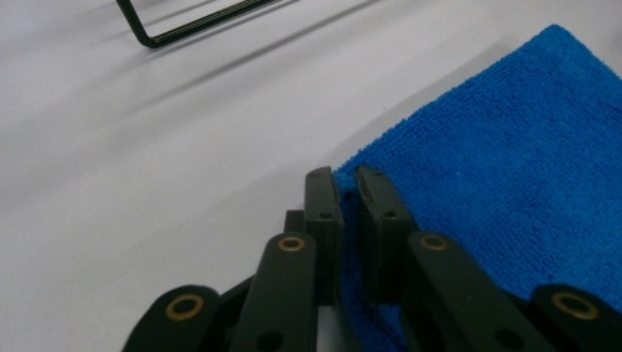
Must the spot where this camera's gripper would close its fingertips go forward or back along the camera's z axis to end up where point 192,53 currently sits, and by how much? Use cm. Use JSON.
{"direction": "forward", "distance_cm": 2.2}

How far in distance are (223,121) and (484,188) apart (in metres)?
0.096

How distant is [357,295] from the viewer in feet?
0.274

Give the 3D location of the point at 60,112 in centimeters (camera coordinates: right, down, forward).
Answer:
(-9.4, -2.4, 11.8)

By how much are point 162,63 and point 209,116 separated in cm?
3.3

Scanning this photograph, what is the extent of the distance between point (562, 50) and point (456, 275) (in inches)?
4.89

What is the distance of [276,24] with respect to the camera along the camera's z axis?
14.8 cm

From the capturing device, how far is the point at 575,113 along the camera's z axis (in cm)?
11.7

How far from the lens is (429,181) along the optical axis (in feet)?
0.324

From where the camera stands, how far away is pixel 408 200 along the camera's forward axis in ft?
0.315

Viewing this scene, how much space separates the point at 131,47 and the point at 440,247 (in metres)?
0.141

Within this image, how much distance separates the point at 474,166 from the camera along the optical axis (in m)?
0.103

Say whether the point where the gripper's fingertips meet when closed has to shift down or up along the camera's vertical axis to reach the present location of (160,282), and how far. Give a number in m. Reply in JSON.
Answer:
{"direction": "down", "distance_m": 0.026}

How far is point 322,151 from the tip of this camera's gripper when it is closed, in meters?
0.020

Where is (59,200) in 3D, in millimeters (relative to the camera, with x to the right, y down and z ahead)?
(-84, 8, 105)

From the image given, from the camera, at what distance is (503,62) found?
0.402ft

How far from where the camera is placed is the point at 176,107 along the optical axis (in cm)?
12.4

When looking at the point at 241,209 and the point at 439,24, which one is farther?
the point at 439,24

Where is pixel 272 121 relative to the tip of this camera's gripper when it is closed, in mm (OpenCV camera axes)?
(-25, -29, 13)

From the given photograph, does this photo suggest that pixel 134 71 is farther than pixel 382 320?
Yes

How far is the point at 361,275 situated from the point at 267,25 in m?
0.119

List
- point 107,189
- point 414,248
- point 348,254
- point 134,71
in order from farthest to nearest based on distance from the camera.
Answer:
point 134,71
point 107,189
point 348,254
point 414,248

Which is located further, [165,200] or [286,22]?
[286,22]

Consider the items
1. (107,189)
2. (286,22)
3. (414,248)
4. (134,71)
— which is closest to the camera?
(414,248)

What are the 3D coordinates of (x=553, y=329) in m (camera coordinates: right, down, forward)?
(0.039, 0.025, 0.051)

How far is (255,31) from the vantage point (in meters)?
0.145

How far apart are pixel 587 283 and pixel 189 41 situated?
0.546ft
